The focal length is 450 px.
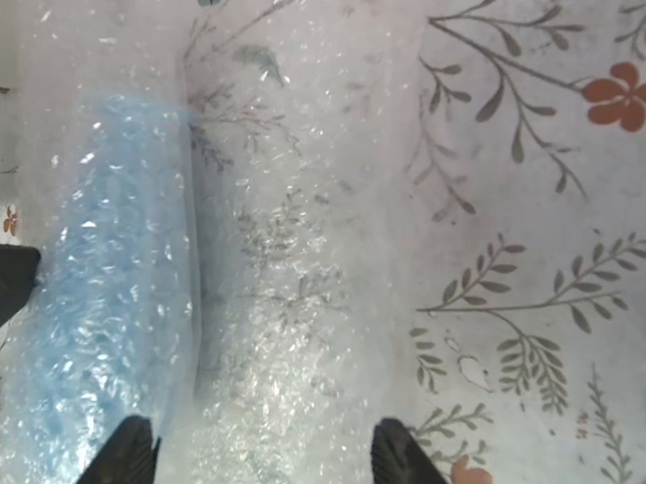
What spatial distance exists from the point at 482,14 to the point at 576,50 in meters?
0.03

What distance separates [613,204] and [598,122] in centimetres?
2.3

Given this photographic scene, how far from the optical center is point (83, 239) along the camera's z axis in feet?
0.47

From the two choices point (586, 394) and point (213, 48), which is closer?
point (586, 394)

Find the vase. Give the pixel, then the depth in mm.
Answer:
[105,251], 144 mm

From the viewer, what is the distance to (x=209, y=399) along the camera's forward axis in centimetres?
18.8

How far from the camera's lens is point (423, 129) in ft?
0.51

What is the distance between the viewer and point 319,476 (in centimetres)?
17.3

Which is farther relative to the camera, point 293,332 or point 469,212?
point 293,332

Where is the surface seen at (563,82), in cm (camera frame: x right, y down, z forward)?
(7.1, -4.6, 14.2)

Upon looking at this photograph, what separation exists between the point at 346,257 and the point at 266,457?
8.1cm

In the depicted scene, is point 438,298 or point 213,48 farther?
point 213,48

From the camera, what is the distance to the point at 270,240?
0.18 meters

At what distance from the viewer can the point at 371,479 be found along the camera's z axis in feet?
0.55

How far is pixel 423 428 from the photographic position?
0.16m

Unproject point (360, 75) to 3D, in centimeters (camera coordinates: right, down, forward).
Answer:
(1.3, -5.8, 16.2)

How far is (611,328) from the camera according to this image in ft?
0.47
